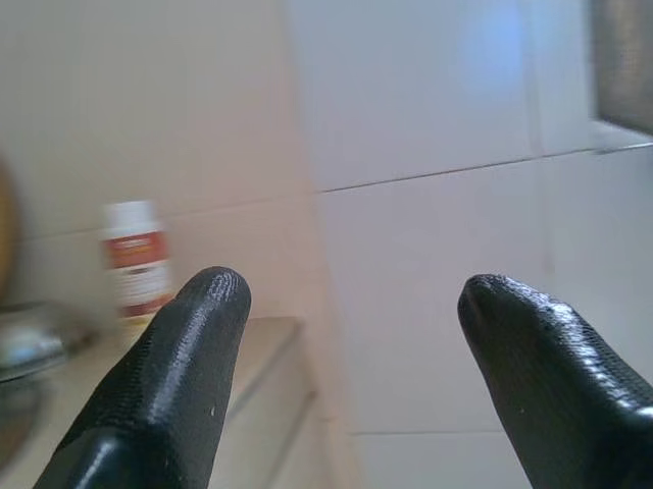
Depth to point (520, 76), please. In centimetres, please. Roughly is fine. 32 centimetres
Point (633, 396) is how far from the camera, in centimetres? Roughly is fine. 6 centimetres
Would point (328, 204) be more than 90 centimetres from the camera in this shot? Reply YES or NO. NO
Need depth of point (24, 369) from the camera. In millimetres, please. 352 millimetres
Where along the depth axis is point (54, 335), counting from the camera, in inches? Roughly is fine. 15 inches
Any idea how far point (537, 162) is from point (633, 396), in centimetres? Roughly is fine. 31 centimetres
